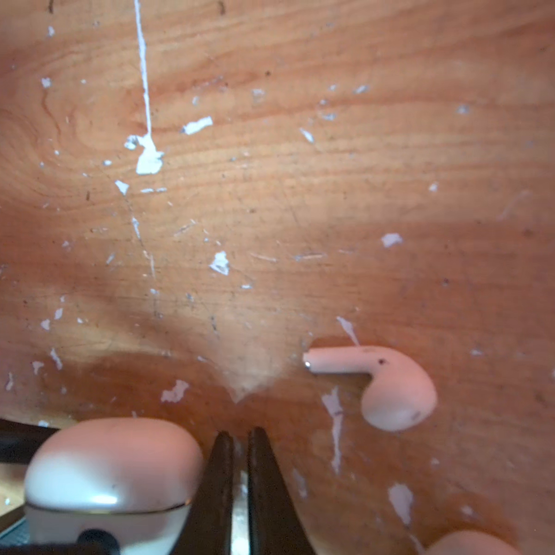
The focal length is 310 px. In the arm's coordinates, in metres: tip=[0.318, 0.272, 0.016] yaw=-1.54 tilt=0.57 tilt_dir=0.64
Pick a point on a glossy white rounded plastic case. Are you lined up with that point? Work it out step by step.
Glossy white rounded plastic case: pixel (114, 461)
Going straight down, the gripper lands at: (248, 441)
Offset right in the picture ~ -0.028 m
Offset up in the picture ~ 0.003 m
Picture right, in the arm's axes = (cos(yaw), sin(yaw)) = (cos(-1.54), sin(-1.54)) = (0.031, -1.000)
Picture up, in the arm's axes = (-sin(yaw), cos(yaw)) = (1.000, 0.031)
Move = offset right * picture right + offset up * picture up = -0.028 * (0.031, -1.000) + 0.003 * (1.000, 0.031) = (0.002, 0.028) m
Target = tip + move = (0.318, 0.272) + (0.002, 0.028) = (0.320, 0.300) m
Length of the move = sqrt(0.002**2 + 0.028**2) = 0.028 m
Lined up (within 0.02 m)? 0.028 >= 0.02, so no
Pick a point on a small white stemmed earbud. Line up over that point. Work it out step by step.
Small white stemmed earbud: pixel (384, 385)
Going straight down, the gripper lands at: (248, 441)
Offset right in the picture ~ 0.038 m
Offset up in the picture ~ 0.025 m
Picture right, in the arm's axes = (cos(yaw), sin(yaw)) = (cos(-1.54), sin(-1.54)) = (0.031, -1.000)
Picture up, in the arm's axes = (-sin(yaw), cos(yaw)) = (1.000, 0.031)
Move = offset right * picture right + offset up * picture up = 0.038 * (0.031, -1.000) + 0.025 * (1.000, 0.031) = (0.026, -0.037) m
Target = tip + move = (0.318, 0.272) + (0.026, -0.037) = (0.344, 0.235) m
Length of the move = sqrt(0.026**2 + (-0.037)**2) = 0.045 m
Already lined up (within 0.02 m)? 0.045 >= 0.02, so no
